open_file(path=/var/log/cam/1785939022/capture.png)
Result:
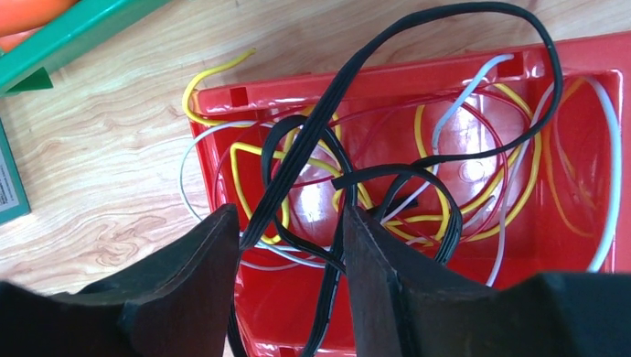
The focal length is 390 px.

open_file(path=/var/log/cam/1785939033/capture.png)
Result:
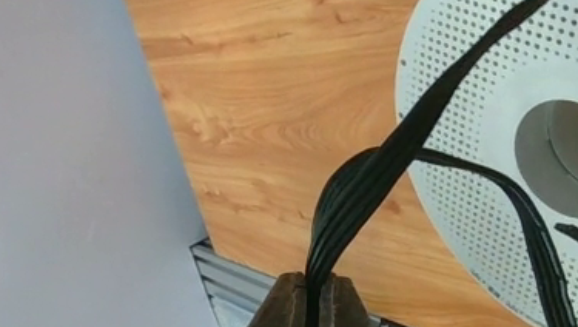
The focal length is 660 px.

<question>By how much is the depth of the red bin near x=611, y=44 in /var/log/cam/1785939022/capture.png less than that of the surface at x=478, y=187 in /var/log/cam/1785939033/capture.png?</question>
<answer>8.5 inches</answer>
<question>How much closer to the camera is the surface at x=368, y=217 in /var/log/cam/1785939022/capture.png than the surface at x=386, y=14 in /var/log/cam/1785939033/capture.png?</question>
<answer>11.6 inches</answer>
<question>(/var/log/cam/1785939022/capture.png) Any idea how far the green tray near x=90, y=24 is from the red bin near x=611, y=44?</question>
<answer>Roughly 7.7 inches</answer>
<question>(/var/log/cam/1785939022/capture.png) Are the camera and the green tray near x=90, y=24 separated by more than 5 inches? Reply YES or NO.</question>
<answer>YES</answer>
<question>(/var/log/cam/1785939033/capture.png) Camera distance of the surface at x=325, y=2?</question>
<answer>Roughly 18.4 inches</answer>
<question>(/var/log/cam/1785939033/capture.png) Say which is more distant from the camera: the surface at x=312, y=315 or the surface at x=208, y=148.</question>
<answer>The surface at x=208, y=148</answer>
